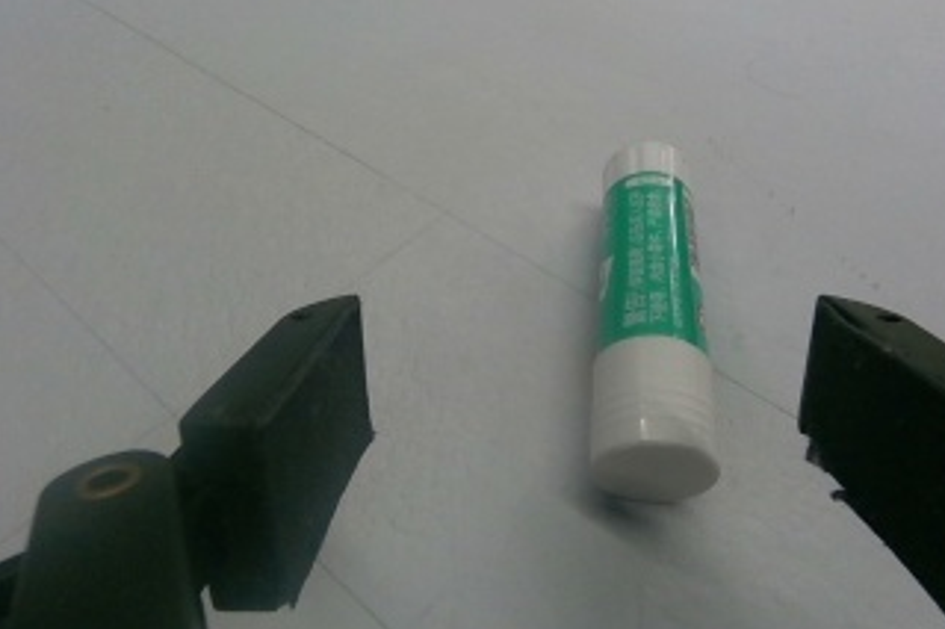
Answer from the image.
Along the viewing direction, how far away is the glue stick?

Roughly 12.5 cm.

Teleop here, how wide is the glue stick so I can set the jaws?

Roughly 2.2 cm.

